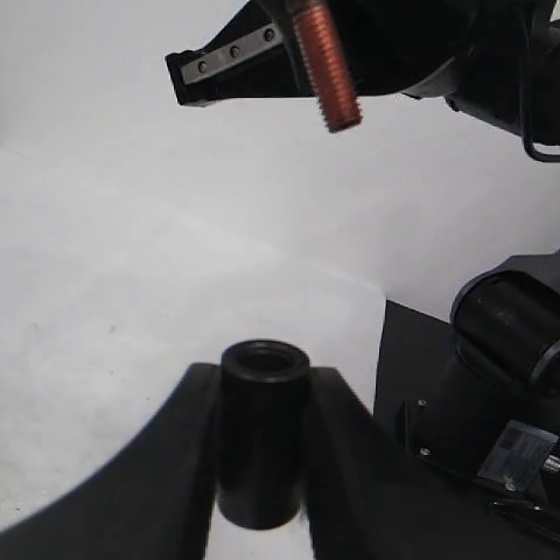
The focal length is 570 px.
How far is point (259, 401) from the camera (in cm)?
10.3
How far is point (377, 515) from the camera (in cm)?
6.8
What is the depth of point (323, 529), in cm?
9.2
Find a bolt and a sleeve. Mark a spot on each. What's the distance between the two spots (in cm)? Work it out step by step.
Bolt: pixel (328, 70), depth ≈ 12.8 cm
Sleeve: pixel (259, 449), depth ≈ 10.6 cm
Offset in the image plane ≈ 7.8 cm
Depth offset = 12.8 - 10.6 = 2.2 cm
Total distance = sqrt(offset in the image plane^2 + depth offset^2) = sqrt(7.8^2 + 2.2^2) = 8.1 cm
